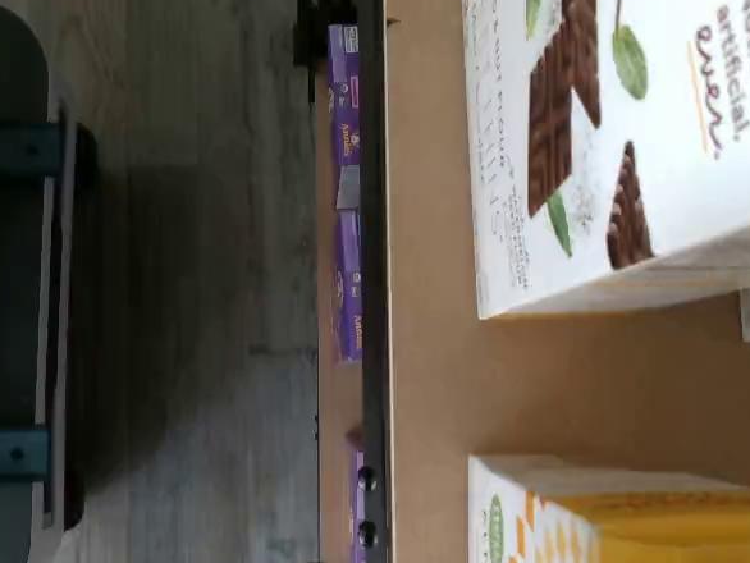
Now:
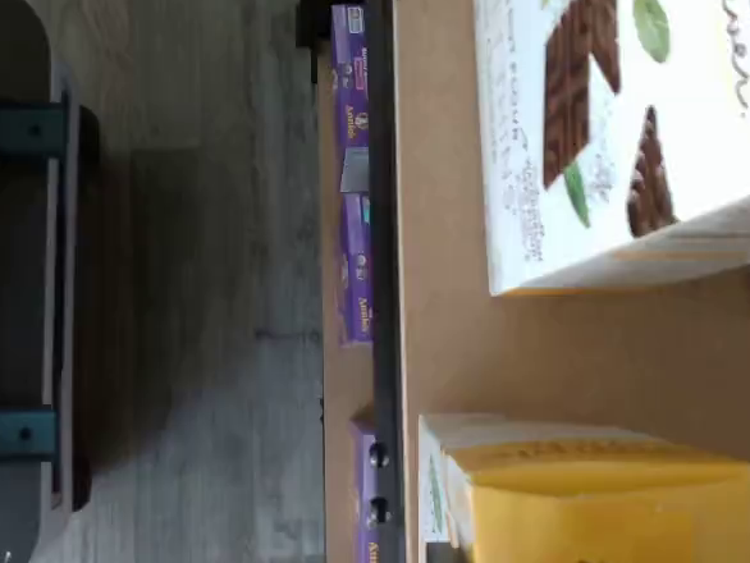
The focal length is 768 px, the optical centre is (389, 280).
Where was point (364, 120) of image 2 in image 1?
[358, 139]
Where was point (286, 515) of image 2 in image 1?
[280, 533]
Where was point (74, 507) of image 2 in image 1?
[66, 526]
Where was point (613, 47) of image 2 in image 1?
[594, 83]
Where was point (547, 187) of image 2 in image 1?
[531, 216]
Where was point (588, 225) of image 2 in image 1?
[570, 255]
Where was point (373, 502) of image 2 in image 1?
[361, 525]
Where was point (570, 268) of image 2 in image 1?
[554, 296]
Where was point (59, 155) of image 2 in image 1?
[55, 174]
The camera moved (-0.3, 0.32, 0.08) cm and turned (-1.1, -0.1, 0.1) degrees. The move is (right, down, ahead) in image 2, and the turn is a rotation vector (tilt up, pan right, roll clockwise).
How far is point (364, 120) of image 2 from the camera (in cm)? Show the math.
In image 1: (358, 139)
Lens distortion: small
With the camera's turn undone = (358, 139) rotated by (1.1, 0.1, -0.1) degrees = (359, 124)
Disparity in x = 359 - 364 = -5 px, too small to triangulate
Depth: about 72.7 cm
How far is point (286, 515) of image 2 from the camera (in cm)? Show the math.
In image 1: (280, 533)
Lens distortion: small
With the camera's turn undone = (280, 533) rotated by (1.1, 0.1, -0.1) degrees = (282, 517)
Disparity in x = 282 - 286 = -4 px, too small to triangulate
Depth: about 93.8 cm
